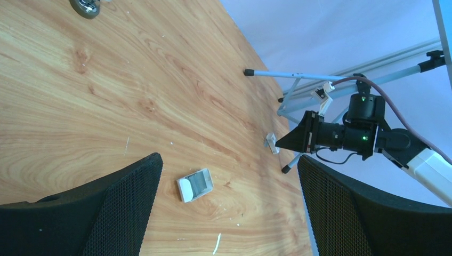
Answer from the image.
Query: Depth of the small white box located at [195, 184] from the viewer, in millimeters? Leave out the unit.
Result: 311
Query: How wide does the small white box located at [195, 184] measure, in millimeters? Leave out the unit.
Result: 33
